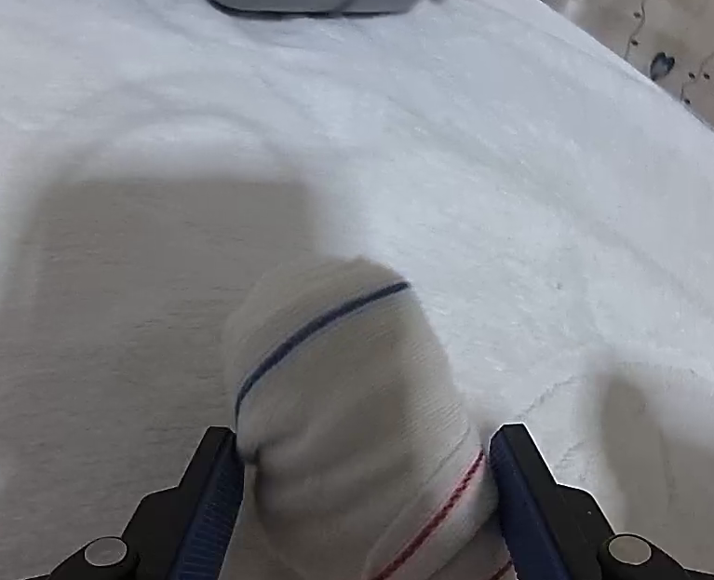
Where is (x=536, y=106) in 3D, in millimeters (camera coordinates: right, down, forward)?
(90, -92, 268)

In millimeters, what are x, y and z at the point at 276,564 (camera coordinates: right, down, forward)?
(-19, 63, 121)

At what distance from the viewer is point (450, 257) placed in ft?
0.63

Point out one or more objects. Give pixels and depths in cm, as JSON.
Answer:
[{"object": "white cloth", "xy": [86, 125], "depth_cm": 16.7}, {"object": "rolled white sock", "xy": [356, 449], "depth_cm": 9.5}]

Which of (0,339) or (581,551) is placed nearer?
(581,551)

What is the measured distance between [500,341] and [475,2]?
0.23 m

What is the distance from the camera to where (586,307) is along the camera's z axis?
0.20m

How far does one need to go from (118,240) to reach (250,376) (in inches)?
2.86

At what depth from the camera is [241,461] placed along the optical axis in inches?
4.30

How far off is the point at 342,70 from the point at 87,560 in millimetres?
207

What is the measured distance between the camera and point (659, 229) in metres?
0.25

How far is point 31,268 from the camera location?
136 millimetres

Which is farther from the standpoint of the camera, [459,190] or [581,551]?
[459,190]

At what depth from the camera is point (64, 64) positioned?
0.582ft

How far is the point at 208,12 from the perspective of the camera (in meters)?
0.22

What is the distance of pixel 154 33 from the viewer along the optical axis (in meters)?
0.20

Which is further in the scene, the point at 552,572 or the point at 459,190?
the point at 459,190

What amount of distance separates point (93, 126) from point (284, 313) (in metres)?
0.11
